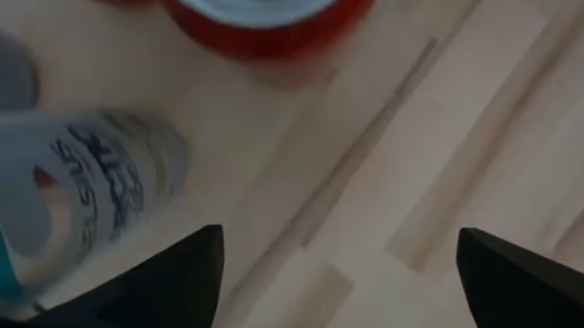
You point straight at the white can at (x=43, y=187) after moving 9 cm to the left and 1 cm up.
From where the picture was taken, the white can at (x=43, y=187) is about 12 cm away.
